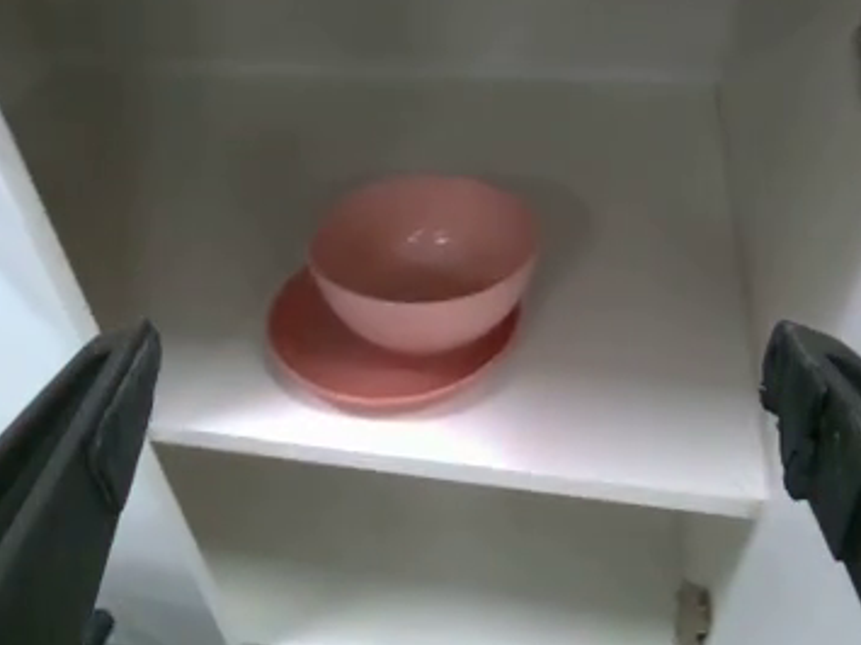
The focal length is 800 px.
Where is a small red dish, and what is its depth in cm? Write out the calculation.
Position in the image: (362, 377)
Opposite edges: (269, 329), (486, 368)
Size in pixels = √((486 - 269)² + (368 - 329)²) = 220 px
Actual size ≈ 14.3 cm
Distance from the camera = focal length · actual size / size in pixels = 800 · 14.3 / 220 = 52.0 cm
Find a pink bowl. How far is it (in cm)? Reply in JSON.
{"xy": [423, 253], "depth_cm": 53.8}
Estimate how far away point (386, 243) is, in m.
0.535
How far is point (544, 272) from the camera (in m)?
0.543
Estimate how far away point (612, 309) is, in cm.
51.4
